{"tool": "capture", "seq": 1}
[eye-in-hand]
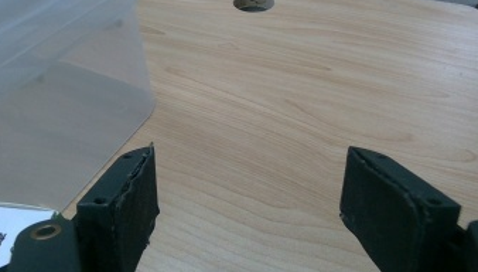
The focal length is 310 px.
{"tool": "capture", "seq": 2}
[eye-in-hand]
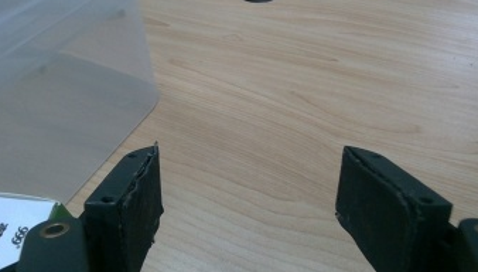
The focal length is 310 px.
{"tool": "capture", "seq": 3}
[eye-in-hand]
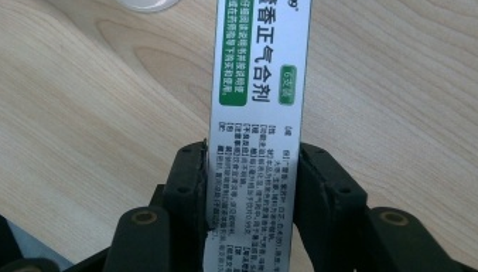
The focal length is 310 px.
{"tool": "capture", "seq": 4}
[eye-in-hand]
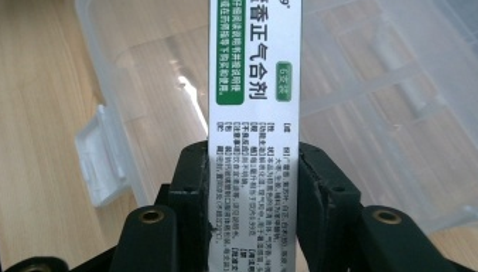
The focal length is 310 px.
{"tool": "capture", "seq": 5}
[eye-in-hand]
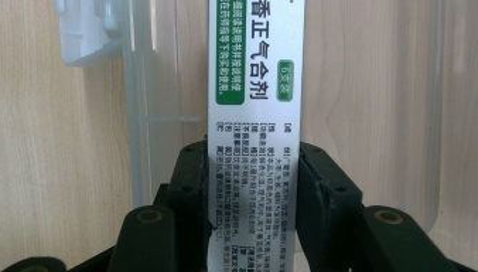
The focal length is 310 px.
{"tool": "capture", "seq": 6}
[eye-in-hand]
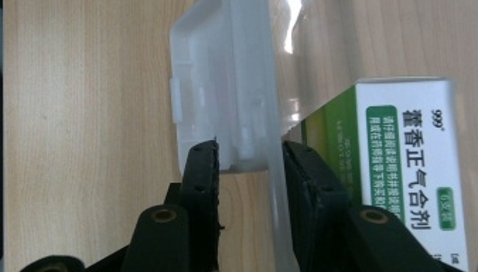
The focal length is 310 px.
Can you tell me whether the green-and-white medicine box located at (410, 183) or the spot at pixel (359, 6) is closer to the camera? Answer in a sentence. It's the green-and-white medicine box located at (410, 183).
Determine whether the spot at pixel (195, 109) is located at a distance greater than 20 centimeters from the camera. No
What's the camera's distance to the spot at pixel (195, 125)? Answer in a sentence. It's 16.1 centimeters away.
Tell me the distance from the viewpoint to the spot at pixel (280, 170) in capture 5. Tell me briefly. Roughly 9.3 centimeters from the viewpoint.
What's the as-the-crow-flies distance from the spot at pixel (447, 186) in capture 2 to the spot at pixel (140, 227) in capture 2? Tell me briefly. Roughly 19.8 centimeters.
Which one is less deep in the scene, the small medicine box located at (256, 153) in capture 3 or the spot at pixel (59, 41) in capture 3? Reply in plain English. Going with the small medicine box located at (256, 153) in capture 3.
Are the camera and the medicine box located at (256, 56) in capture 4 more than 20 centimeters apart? No
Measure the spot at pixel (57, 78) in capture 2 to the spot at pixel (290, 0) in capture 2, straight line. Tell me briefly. Straight line: 28.6 centimeters.
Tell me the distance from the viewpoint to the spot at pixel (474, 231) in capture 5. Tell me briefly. Maybe 22.2 centimeters.
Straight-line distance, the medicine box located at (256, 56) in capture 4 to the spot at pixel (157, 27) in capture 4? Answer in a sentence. It comes to 32.4 centimeters.
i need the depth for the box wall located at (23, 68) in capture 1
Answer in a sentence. The depth is 13.4 centimeters.
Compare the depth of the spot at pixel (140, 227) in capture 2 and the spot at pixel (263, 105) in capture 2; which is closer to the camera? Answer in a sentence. The spot at pixel (140, 227) in capture 2 is closer.
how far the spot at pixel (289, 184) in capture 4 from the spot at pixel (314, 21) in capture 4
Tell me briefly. Around 36.4 centimeters, point to point.
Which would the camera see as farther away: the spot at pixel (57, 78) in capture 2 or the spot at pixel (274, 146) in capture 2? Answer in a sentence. The spot at pixel (274, 146) in capture 2 is the more distant one.
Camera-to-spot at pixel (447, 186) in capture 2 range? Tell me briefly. Depth: 19.9 centimeters.
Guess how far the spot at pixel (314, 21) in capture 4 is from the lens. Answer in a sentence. It's 41.0 centimeters away.
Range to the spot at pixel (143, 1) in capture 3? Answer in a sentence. It's roughly 18.0 centimeters from the lens.
